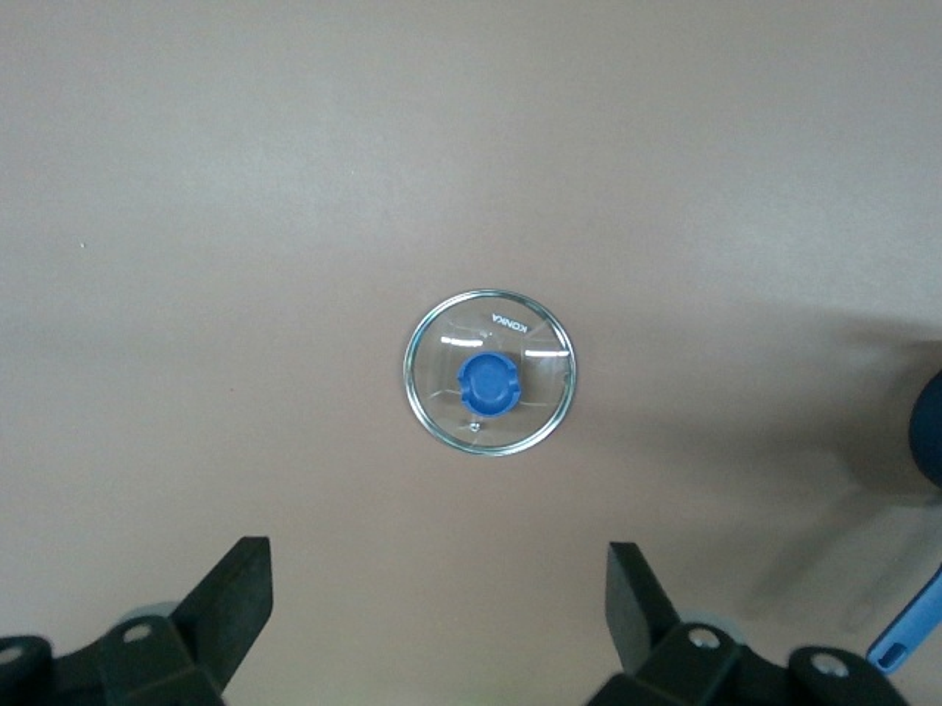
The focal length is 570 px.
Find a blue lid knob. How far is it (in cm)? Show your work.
Location: (489, 378)
Edges: (484, 352), (494, 416)
Apparent size = √((494 − 484)² + (416 − 352)²) = 65 px
Physical size ≈ 6.0 cm
Distance from the camera = focal length × physical size / apparent size = 570 × 6.0 / 65 = 52.6 cm
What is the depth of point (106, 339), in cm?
58.9
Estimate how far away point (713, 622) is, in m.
0.627
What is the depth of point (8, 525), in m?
0.634
